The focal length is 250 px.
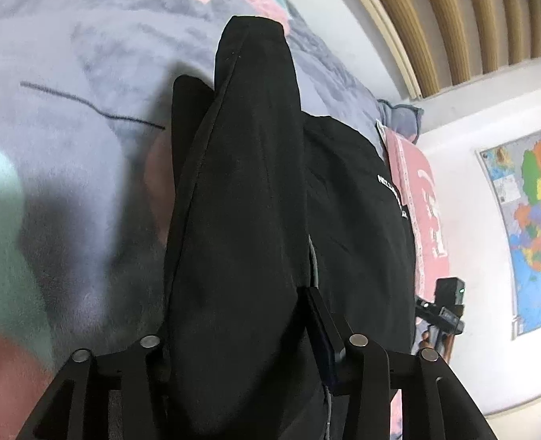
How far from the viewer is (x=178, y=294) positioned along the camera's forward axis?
0.256 ft

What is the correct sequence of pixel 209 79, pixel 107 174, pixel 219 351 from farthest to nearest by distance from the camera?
pixel 209 79, pixel 107 174, pixel 219 351

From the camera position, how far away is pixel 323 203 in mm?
167

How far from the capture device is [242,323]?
8.2 centimetres

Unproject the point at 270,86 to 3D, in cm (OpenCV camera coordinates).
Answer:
(0.1, -7.5, 12.5)

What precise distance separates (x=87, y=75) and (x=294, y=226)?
16.5 cm

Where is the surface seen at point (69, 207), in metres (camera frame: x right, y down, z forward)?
(-0.098, -0.008, 0.091)

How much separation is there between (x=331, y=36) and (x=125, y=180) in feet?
2.890

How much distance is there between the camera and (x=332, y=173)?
0.178m

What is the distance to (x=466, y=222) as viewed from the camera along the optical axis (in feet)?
2.949

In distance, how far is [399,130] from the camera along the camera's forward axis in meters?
0.926

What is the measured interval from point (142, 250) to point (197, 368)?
0.077m

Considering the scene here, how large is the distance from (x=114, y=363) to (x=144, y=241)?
75mm

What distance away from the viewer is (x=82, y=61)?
104 millimetres

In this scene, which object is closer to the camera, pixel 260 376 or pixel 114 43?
pixel 260 376

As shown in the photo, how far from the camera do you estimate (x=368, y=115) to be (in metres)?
0.815

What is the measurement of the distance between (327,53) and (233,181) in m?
0.786

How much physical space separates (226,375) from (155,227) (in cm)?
9.4

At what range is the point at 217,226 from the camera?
3.50 inches

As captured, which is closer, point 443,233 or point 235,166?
point 235,166

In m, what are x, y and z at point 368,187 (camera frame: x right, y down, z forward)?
(0.078, -0.026, 0.184)

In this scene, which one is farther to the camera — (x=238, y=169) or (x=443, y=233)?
(x=443, y=233)

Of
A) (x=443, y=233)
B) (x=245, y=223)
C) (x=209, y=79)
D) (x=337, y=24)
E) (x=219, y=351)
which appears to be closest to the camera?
(x=219, y=351)
